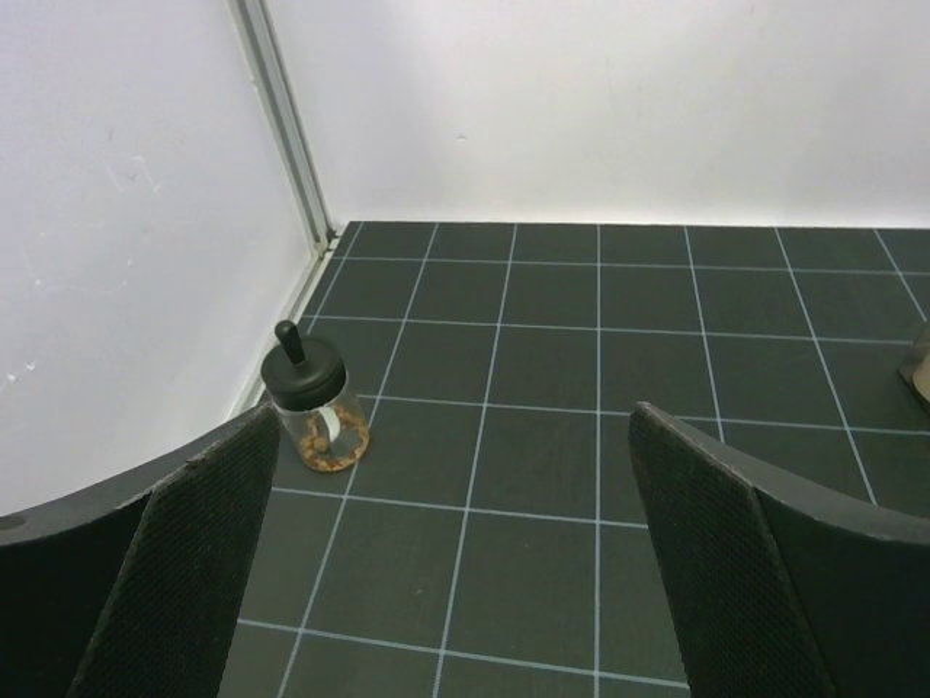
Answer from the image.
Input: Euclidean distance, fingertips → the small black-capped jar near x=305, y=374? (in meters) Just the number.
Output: 0.305
